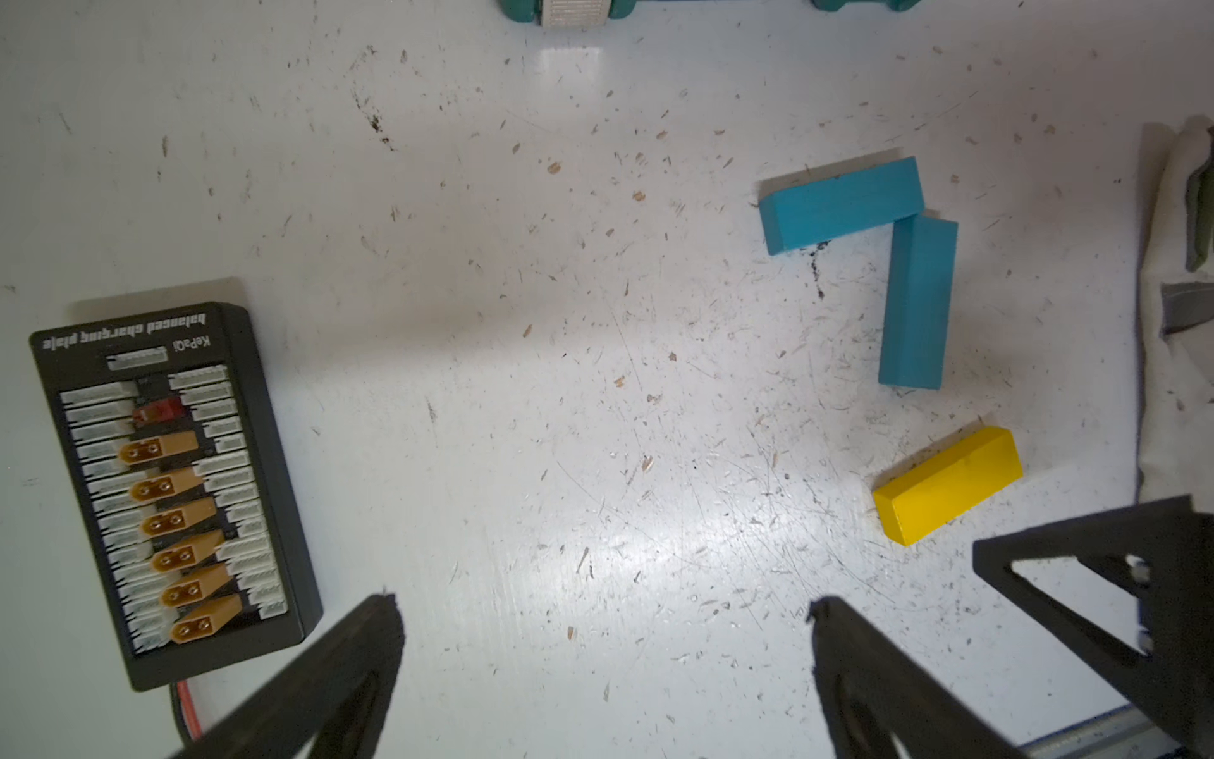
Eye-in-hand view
What's the camera depth reading for the yellow building block? Answer in a sentence.
Answer:
As far as I can tell, the yellow building block is 9.9 inches from the camera.
What is the distance between the camera and the black charging board? Answer in a sentence.
Answer:
The black charging board lies at roughly 6.6 inches from the camera.
Actual length of the yellow building block, please. Answer in a sentence.
Answer:
At its longest, the yellow building block measures roughly 3.9 inches.
